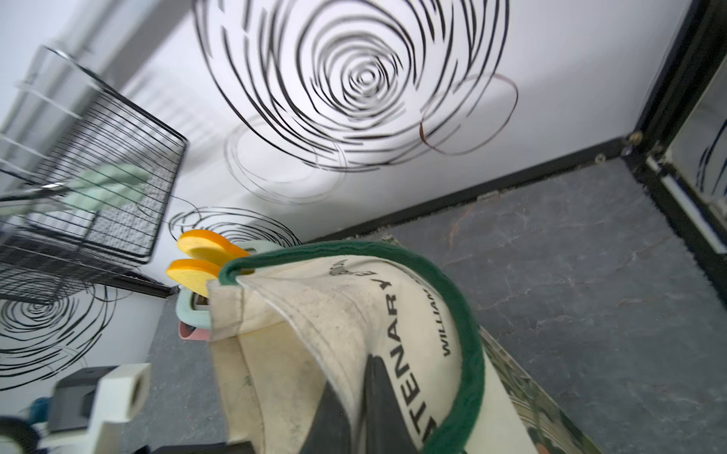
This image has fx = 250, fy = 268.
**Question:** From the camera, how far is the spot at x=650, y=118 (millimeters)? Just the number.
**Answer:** 324

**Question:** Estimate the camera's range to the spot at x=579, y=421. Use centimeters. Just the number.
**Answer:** 26.5

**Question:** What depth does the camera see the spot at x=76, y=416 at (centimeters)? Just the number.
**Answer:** 17.6

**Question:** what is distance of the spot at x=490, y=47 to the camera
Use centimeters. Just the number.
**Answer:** 27.1

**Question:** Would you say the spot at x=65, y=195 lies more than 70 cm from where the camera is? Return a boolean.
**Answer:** False

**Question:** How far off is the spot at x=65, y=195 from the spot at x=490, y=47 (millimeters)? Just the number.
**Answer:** 529

